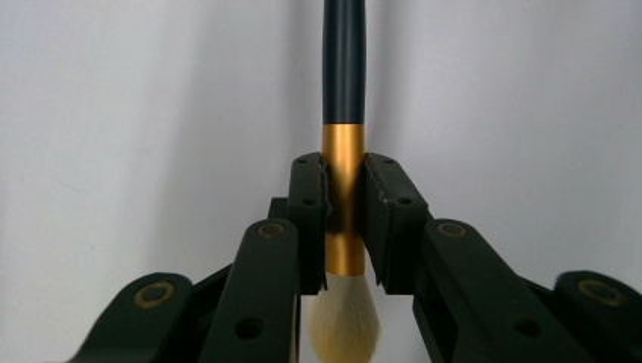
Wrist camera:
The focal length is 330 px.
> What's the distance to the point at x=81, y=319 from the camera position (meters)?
That's 0.152 m.
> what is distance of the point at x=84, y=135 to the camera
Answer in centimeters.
Close to 14.5 cm.
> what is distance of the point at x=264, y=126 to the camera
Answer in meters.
Somewhere near 0.141 m.
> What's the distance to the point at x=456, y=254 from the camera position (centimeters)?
Approximately 6.1 cm.
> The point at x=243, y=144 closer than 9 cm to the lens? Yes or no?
No
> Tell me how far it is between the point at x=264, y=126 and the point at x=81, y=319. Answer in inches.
The distance is about 4.9 in.
